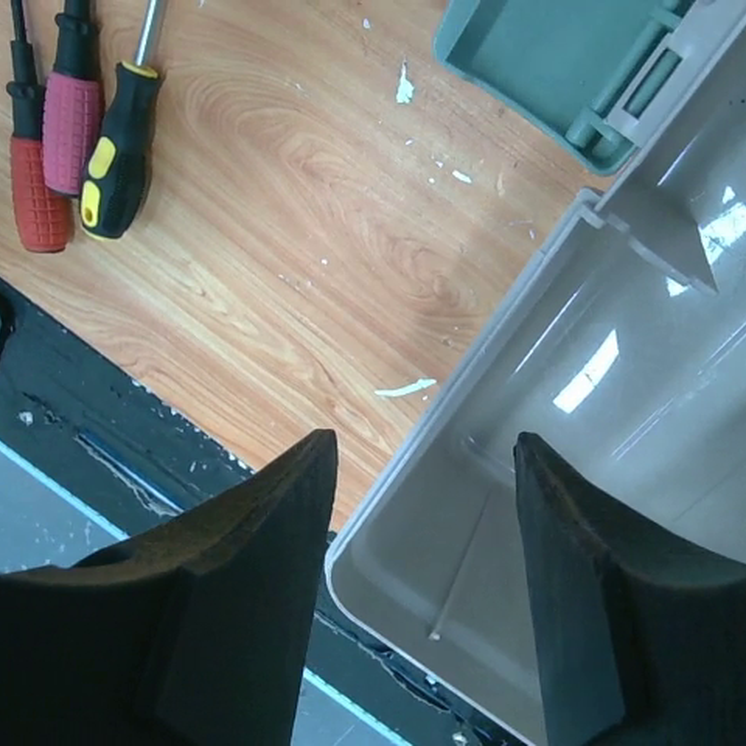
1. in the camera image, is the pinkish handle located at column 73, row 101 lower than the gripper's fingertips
No.
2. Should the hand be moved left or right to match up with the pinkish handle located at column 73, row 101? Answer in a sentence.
The pinkish handle located at column 73, row 101 lies to the gripper's left.
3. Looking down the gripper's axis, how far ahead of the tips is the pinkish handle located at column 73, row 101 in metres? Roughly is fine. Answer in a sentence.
The approach-axis offset between the TCP and the pinkish handle located at column 73, row 101 is 0.19 meters.
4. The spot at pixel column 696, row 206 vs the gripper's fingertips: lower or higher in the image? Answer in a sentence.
In the image, the spot at pixel column 696, row 206 appears higher than the gripper's fingertips.
